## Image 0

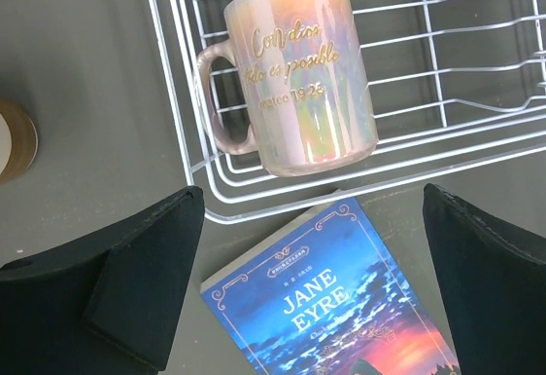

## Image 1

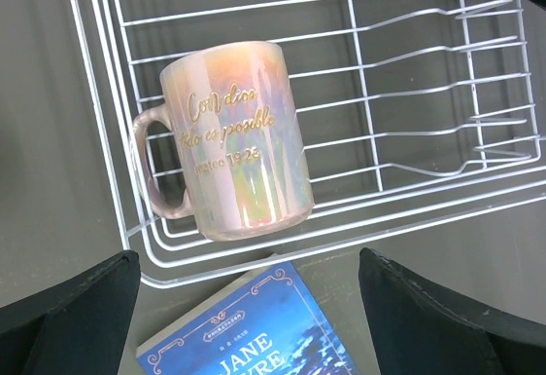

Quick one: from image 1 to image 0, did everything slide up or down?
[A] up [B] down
A
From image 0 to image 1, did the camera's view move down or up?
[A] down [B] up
B
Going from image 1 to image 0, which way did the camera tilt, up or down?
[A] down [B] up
A
